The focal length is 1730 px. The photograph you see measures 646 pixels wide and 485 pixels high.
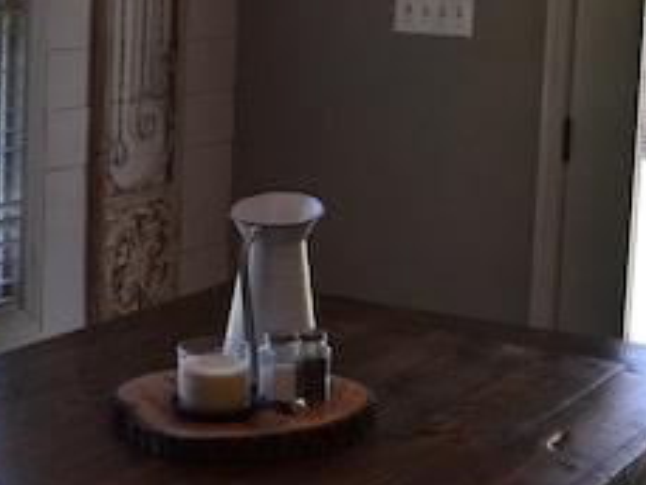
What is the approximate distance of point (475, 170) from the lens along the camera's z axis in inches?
180

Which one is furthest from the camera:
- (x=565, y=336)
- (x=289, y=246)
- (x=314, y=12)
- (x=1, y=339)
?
(x=314, y=12)

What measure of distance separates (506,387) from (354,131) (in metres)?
1.91

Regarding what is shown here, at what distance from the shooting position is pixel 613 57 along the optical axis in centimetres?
432

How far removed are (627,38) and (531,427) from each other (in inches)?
72.5

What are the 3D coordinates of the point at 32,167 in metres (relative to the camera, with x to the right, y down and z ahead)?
(-0.67, -0.17, 3.97)

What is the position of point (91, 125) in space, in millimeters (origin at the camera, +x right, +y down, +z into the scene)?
(-561, -283, 4177)

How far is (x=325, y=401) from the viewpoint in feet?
8.55

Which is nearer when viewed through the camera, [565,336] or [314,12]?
[565,336]

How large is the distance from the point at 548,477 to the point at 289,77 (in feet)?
8.21

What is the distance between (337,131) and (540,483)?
242cm

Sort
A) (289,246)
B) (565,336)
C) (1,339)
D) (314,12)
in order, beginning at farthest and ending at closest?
(314,12) → (1,339) → (565,336) → (289,246)

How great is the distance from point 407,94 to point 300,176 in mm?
399

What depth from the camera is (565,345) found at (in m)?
3.21

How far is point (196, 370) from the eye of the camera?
8.22 feet

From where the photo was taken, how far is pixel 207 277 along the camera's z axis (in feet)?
15.9

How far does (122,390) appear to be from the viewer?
105 inches

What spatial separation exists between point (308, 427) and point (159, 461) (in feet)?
0.72

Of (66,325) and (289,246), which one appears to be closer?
(289,246)

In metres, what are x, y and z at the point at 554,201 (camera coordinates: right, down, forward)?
(0.58, -0.11, 4.45)

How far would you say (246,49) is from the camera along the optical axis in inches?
190

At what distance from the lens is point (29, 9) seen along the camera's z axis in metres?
3.88

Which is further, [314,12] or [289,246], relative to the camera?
[314,12]
